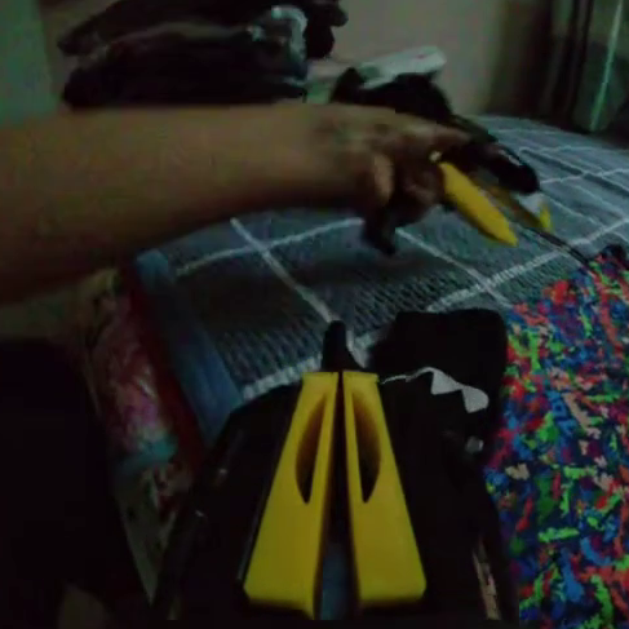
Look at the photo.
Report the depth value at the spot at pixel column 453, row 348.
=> about 0.325 metres
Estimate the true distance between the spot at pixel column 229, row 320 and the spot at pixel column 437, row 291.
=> about 0.242 metres
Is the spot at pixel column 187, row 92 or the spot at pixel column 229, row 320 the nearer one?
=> the spot at pixel column 229, row 320
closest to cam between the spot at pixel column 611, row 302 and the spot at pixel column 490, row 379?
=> the spot at pixel column 490, row 379
